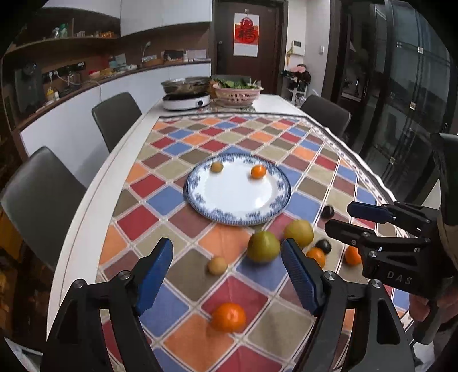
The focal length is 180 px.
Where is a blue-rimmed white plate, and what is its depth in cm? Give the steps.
Position in the image: (228, 197)
Edges: (184, 189), (290, 189)
Size in pixels = 290 − 184 = 106 px
Physical size ≈ 21.7 cm
Distance from the camera = focal length × physical size ÷ size in pixels = 180 × 21.7 ÷ 106 = 36.8 cm
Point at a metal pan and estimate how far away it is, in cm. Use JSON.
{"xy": [188, 85], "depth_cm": 67.4}
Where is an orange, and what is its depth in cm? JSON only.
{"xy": [229, 318], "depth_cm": 16.3}
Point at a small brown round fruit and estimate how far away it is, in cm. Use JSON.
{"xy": [217, 265], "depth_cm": 22.5}
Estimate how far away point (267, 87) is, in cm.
213.7
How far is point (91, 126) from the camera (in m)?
0.88
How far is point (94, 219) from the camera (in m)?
0.29
